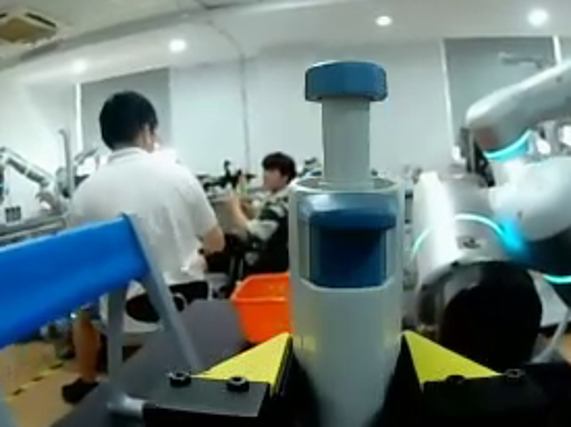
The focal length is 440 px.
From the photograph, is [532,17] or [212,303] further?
[532,17]

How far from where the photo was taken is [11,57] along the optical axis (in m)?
4.196

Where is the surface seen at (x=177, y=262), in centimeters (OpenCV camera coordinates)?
(-38.2, 17.5, 152.2)

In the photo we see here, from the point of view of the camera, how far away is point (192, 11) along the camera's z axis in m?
3.941

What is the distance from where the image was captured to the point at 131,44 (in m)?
4.490

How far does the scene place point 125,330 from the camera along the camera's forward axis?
4.855ft

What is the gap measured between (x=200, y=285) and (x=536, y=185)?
1.337 metres

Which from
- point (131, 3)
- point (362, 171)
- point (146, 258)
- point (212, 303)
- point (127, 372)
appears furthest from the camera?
point (131, 3)

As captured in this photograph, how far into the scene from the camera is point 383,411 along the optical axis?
0.300 ft

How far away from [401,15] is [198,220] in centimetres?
369.6

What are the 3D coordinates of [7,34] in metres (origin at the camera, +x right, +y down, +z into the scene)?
(-2.853, -1.674, 3.505)

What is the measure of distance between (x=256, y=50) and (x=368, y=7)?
188.1 centimetres

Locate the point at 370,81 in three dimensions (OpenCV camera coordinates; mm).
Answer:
(18, -27, 88)

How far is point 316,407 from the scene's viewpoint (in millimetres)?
94

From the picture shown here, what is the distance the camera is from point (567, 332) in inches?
80.55

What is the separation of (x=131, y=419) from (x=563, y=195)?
56.7 centimetres

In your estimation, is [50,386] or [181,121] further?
[181,121]

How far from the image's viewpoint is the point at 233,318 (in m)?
0.902

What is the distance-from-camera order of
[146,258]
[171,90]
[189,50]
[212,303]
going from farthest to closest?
[171,90]
[189,50]
[212,303]
[146,258]

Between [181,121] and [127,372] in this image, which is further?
[181,121]

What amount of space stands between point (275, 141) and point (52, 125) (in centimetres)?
335.7

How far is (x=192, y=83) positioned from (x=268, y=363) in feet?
19.736

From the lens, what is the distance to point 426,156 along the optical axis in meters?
5.357
